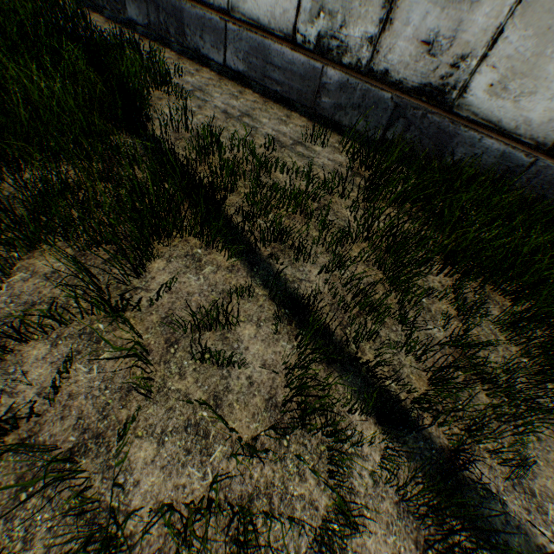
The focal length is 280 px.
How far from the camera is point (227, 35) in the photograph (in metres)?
4.54

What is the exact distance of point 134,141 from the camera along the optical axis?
343 cm

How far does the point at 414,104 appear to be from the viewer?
12.2 feet

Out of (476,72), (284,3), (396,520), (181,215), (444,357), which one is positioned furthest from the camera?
(284,3)

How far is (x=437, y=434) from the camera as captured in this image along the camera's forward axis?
2.00 meters

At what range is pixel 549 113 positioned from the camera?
10.2 ft

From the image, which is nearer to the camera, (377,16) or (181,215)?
(181,215)

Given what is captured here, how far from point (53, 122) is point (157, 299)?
7.74 ft

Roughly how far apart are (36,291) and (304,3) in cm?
469

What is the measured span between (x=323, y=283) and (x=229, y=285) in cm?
88

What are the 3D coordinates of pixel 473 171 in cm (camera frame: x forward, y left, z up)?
(348, -247, 132)

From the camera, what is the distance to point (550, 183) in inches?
136

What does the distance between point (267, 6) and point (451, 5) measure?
8.03 ft

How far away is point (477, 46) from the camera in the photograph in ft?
10.2

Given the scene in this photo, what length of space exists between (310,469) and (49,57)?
5288mm

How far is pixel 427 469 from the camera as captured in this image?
1708 millimetres

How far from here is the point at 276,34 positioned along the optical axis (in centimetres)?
416

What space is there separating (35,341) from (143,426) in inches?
38.0

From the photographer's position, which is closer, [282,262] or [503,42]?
[282,262]

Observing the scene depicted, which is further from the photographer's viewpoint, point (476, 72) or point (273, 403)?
point (476, 72)

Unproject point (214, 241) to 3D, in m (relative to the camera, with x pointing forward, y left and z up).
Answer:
(2.55, 0.58, 0.33)

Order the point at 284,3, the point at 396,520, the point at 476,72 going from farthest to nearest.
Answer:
1. the point at 284,3
2. the point at 476,72
3. the point at 396,520

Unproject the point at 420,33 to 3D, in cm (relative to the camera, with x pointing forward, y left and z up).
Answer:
(330, -171, 290)
